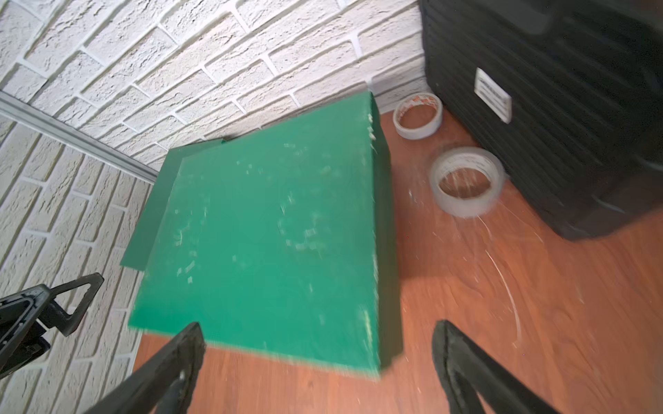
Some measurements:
[request] Measuring the gap starting at the white tape roll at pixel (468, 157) and ending at the gripper, which direction would the ruler point, from the camera's view, right or left?
[reply] left
[request] Does a rightward nudge carry the white tape roll toward the centre or away from the centre of the image?
[reply] away from the centre
